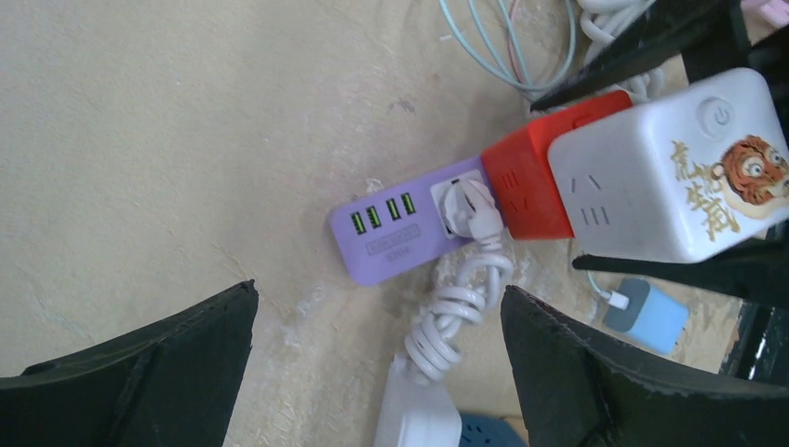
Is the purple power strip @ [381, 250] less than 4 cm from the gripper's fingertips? No
